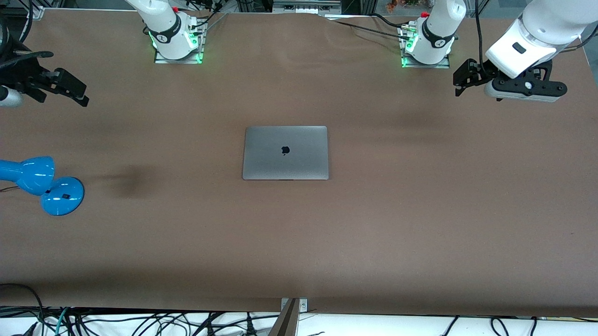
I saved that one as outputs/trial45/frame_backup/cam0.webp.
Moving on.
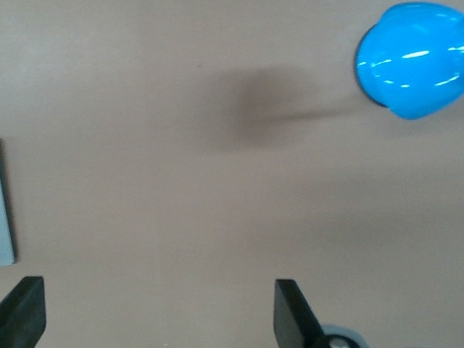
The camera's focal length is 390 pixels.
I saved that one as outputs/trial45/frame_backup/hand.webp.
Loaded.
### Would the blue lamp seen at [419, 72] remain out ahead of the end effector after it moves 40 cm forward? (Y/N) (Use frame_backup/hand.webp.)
N.

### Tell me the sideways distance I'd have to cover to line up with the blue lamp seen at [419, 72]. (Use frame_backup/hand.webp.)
Right: 23.3 cm.

